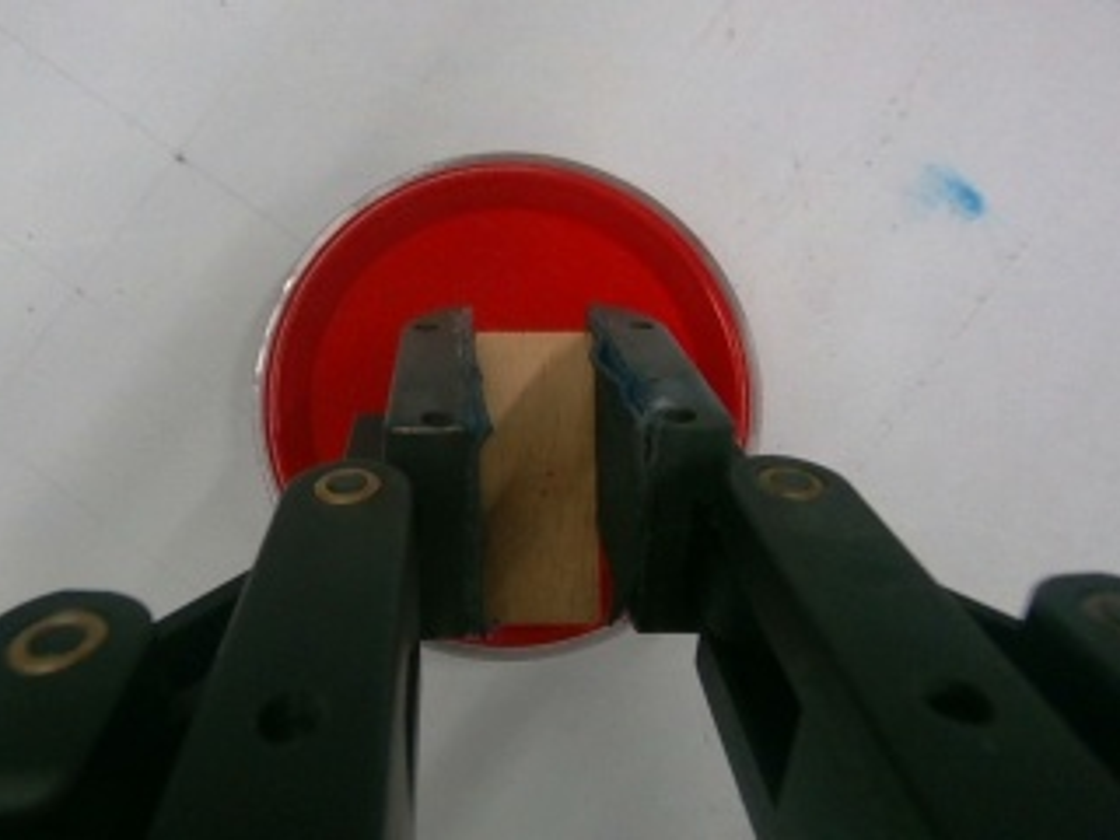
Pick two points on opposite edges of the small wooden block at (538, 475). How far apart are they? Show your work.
Physical size ≈ 3.7 cm
Edges: (528, 334), (549, 627)
Size in pixels = √((549 - 528)² + (627 - 334)²) = 294 px
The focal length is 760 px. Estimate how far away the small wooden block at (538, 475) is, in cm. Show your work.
Depth = focal length · physical size / size in pixels = 760 · 3.7 / 294 = 9.6 cm
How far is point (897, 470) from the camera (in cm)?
13.1
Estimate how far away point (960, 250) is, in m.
0.133
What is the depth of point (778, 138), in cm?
13.5
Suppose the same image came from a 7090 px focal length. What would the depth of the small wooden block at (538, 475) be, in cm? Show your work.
Depth = focal length · physical size / size in pixels = 7090 · 3.7 / 294 = 89.2 cm
